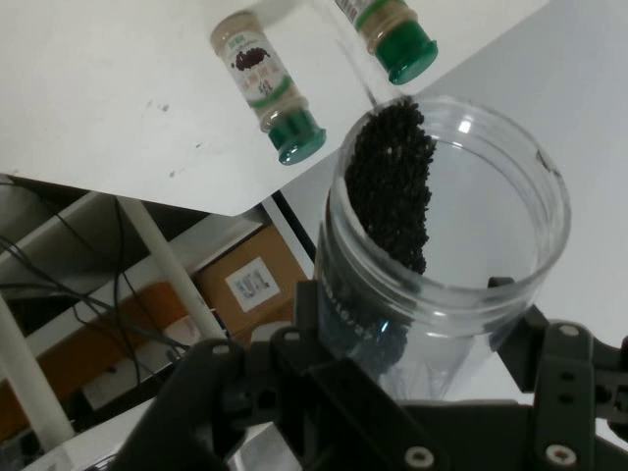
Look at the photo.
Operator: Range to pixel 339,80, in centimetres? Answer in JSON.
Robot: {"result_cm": 61.2}
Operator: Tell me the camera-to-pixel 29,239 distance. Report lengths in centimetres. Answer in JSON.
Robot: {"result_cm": 129.0}
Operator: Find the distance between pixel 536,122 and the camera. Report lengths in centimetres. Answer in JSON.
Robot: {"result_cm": 86.0}
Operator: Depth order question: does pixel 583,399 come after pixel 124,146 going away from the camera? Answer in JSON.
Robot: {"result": false}
